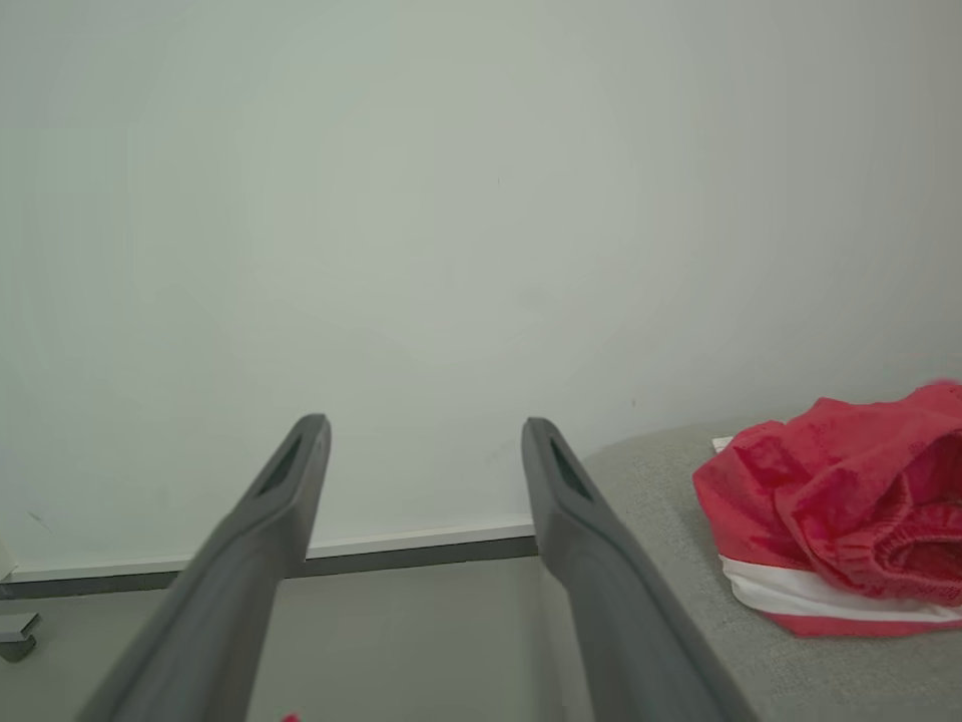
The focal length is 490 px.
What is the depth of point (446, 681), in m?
0.641
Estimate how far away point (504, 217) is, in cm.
61.4
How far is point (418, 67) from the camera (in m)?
0.556
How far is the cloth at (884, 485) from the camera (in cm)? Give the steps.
Real size ≈ 11.5 cm
Endpoints: (874, 404), (905, 634)
Size in pixels = sqrt((905 - 874)^2 + (634 - 404)^2) = 232 px
Depth = focal length * real size / size in pixels = 490 * 11.5 / 232 = 24.3 cm
